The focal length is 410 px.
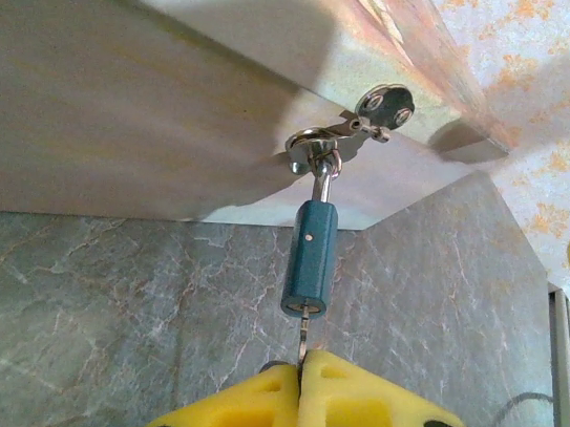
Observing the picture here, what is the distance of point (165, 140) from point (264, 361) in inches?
3.24

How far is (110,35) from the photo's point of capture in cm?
6.3

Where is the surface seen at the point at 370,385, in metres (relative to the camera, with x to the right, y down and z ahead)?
(0.015, 0.031, 0.074)

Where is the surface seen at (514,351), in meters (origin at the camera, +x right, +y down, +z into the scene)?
(0.188, 0.113, 0.327)

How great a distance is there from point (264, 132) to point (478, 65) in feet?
2.03

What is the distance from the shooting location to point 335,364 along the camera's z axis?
0.08m

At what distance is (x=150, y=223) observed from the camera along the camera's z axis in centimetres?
13.1

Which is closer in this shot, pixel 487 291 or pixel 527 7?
pixel 487 291

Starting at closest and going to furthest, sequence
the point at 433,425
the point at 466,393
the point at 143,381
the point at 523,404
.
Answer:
the point at 433,425, the point at 143,381, the point at 466,393, the point at 523,404

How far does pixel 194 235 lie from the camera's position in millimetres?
142

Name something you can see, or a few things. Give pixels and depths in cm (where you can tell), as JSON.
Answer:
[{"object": "padlock", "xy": [311, 256], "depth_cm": 9.4}, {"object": "metal clasp", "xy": [326, 144], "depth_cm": 10.7}, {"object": "key", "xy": [303, 339]}]

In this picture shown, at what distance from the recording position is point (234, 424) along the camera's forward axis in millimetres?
74

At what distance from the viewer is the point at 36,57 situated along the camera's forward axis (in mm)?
64

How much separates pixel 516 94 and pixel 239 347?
0.61 metres

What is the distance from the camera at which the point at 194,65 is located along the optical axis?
7.4 centimetres

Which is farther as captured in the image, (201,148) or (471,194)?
(471,194)

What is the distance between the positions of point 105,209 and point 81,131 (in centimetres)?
3.8

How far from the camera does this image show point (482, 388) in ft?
0.82
